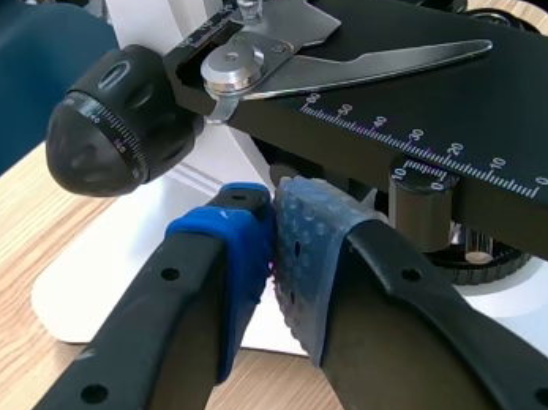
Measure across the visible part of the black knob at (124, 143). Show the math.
True size ≈ 4.9 cm
Edge pixels: (81, 77), (149, 181)
Apparent size = √((149 − 81)² + (181 − 77)²) = 124 px
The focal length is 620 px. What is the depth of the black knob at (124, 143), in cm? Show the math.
Depth = focal length × true size / apparent size = 620 × 4.9 / 124 = 24.5 cm
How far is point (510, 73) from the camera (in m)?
0.154
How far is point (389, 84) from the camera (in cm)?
16.0
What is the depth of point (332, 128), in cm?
15.6
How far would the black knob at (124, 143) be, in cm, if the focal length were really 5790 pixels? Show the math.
Depth = focal length × true size / apparent size = 5790 × 4.9 / 124 = 228.8 cm
